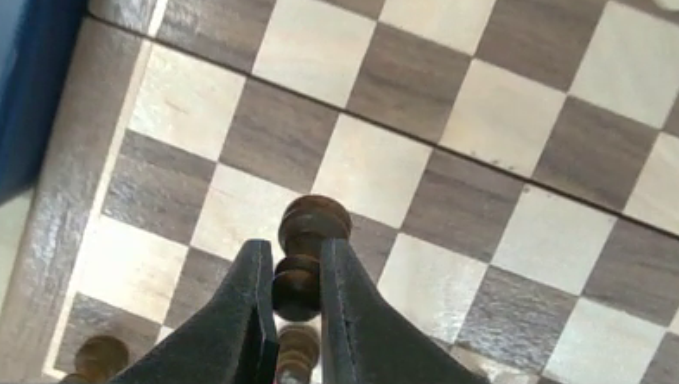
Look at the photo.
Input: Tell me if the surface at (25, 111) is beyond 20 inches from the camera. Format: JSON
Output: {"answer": false}
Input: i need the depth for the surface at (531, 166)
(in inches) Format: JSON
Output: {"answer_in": 9}
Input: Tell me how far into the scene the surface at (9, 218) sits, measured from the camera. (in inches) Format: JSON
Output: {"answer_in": 11}
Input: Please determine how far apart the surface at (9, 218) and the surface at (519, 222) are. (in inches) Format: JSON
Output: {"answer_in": 7}
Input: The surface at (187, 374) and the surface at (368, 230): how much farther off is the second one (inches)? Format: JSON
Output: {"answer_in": 6}
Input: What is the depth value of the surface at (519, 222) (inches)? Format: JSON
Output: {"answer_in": 9}
